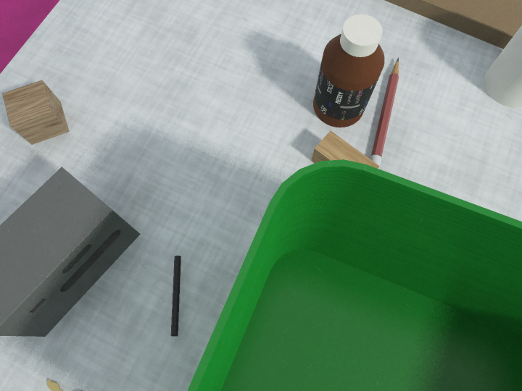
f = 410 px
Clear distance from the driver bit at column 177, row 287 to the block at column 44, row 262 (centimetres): 3.9 cm
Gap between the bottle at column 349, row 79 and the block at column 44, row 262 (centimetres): 20.4 cm
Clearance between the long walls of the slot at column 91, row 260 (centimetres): 1.3 cm
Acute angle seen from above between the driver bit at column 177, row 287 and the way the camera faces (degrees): 1 degree
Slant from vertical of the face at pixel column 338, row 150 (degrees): 90 degrees
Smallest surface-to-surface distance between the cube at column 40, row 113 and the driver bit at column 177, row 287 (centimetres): 16.9 cm
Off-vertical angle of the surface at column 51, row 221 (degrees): 90 degrees
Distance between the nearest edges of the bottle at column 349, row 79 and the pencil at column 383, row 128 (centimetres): 1.6 cm
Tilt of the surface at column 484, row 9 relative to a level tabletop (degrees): 0 degrees
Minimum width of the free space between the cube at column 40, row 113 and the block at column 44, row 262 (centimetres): 7.9 cm
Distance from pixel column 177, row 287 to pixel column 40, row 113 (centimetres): 20.0 cm
